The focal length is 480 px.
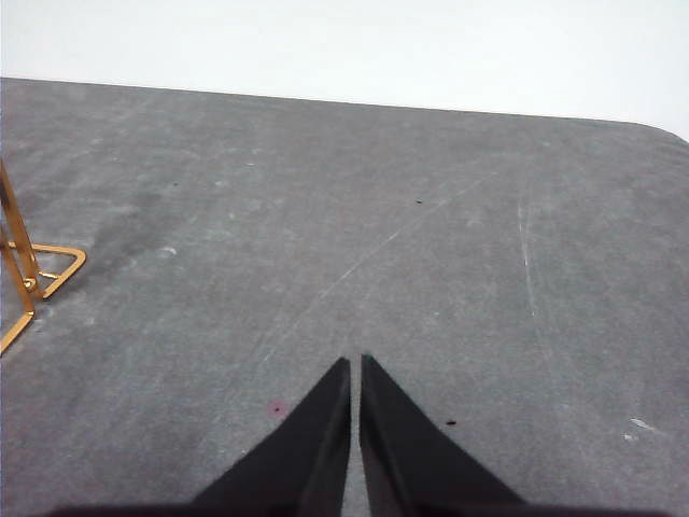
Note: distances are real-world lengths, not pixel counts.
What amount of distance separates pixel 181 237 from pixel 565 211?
339 mm

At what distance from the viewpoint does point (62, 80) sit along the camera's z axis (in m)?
0.667

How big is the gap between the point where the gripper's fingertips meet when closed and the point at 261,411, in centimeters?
14.1

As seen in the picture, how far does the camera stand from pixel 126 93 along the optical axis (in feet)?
2.105

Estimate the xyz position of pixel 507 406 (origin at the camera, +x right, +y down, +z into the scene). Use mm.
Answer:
(83, 80, 260)

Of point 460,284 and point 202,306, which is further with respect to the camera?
point 460,284

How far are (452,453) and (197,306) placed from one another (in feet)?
0.845

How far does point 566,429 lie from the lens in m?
0.251

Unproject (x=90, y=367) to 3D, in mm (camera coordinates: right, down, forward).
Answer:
(-141, 60, 263)

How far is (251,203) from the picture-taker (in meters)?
0.424

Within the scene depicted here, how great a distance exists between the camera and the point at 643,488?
0.742ft

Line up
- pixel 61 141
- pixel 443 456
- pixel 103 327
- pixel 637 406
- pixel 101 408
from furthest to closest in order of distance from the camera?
pixel 61 141 > pixel 103 327 > pixel 637 406 > pixel 101 408 > pixel 443 456

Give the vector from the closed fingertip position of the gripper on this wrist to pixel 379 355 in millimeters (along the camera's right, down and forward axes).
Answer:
(15, 28, 161)

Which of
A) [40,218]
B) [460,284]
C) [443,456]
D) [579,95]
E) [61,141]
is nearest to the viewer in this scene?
[443,456]

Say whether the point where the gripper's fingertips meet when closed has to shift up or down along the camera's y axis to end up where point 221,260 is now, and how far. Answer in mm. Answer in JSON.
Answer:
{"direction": "up", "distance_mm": 27}

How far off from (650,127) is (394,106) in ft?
1.184

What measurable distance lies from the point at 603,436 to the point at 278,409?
16.6 centimetres

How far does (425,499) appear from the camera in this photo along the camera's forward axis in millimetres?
67

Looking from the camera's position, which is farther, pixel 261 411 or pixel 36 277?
pixel 36 277

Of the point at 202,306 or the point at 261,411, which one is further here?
the point at 202,306

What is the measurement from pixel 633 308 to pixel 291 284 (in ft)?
0.780

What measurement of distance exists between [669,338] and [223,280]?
0.296 meters

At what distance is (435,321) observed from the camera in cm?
31.2

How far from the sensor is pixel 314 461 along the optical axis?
0.250 ft

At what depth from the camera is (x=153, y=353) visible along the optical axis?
27.4cm

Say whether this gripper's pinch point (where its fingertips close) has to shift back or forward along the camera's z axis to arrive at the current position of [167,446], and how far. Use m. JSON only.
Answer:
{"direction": "forward", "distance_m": 0.104}

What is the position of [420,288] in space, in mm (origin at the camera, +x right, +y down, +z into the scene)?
(47, 22, 340)
